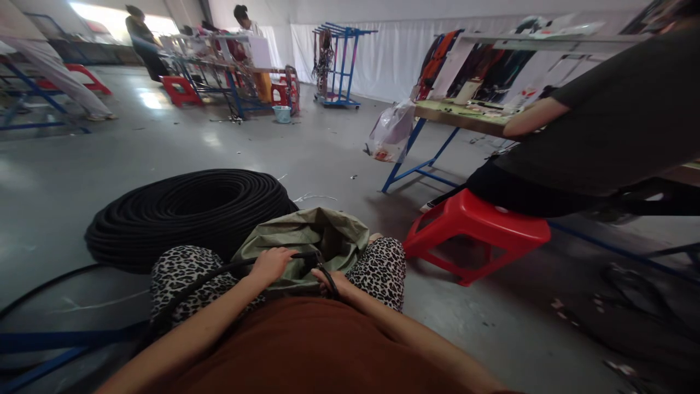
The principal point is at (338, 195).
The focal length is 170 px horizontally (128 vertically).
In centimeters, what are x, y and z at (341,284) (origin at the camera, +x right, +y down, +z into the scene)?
(0.7, 27.3, 39.8)

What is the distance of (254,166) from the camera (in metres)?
1.568

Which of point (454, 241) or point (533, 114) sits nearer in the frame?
point (533, 114)

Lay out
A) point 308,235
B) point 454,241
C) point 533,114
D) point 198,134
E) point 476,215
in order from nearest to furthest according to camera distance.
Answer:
point 533,114 < point 476,215 < point 308,235 < point 454,241 < point 198,134

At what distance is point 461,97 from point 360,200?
102.3cm

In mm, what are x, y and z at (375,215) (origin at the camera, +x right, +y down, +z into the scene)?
(255, 186, 1191)

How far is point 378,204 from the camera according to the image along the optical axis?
4.276 ft

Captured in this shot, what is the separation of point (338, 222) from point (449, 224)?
0.465 metres

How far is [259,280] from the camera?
13.93 inches

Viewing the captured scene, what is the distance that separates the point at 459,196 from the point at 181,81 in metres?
4.667

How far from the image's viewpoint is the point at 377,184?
4.958 ft

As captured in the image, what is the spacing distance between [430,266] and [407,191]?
2.564 feet

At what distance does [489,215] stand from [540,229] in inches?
6.85

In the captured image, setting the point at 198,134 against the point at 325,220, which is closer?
the point at 325,220

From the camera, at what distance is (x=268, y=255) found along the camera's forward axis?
0.411 metres

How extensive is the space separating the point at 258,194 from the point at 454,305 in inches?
45.20

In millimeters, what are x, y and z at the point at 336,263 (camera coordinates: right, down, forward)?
(-7, 369, 709)

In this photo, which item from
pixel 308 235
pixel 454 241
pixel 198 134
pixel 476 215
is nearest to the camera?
pixel 476 215

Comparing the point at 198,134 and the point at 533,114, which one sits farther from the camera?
the point at 198,134

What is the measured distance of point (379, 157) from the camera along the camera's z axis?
1.122 metres

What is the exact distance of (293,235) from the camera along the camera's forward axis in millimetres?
756

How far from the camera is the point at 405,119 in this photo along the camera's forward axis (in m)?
0.892

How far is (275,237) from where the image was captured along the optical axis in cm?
68.4
